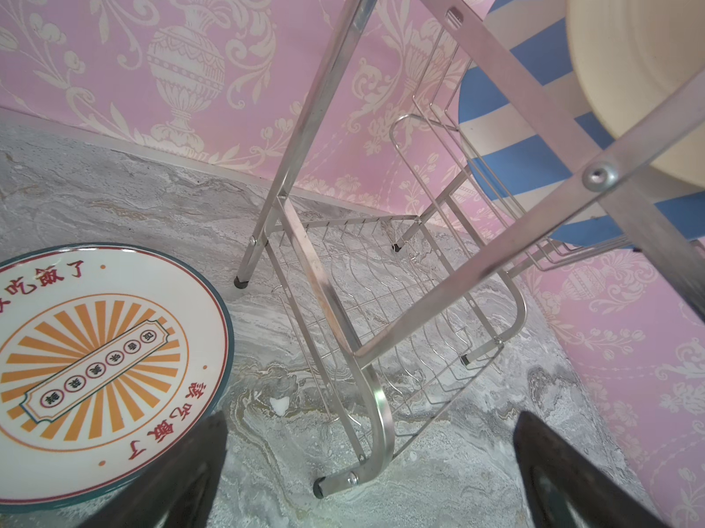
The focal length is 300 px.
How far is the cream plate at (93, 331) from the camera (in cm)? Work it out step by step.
Real span ≈ 19.7 cm
Edges: (91, 244), (91, 496)
Span in the image = 496 - 244 = 252 px
Depth = focal length × real span / span in the image = 300 × 19.7 / 252 = 23.5 cm
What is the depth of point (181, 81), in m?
0.37
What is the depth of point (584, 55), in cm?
15.7
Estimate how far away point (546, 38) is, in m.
0.20
